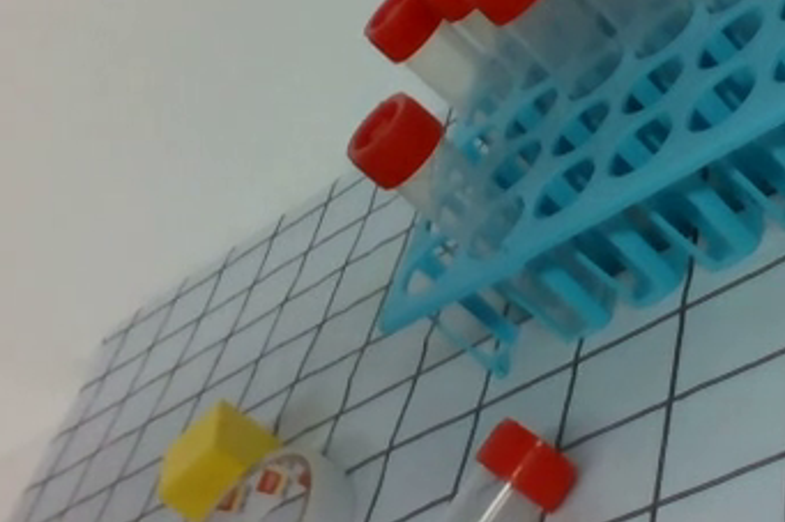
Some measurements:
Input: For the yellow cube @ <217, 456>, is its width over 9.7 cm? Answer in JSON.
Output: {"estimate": false}
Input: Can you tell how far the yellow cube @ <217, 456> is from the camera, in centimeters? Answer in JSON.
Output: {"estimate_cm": 55.5}
